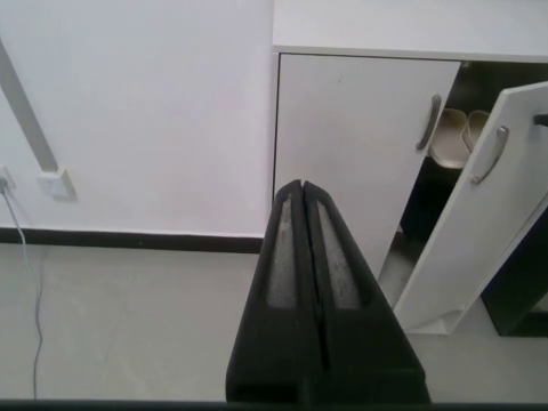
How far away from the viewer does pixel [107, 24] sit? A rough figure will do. 70 centimetres.
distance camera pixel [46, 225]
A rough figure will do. 109 centimetres.
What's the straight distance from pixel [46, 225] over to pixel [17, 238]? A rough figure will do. 12 centimetres.
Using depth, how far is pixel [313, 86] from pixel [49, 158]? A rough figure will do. 73 centimetres.
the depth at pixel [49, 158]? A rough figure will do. 91 centimetres.
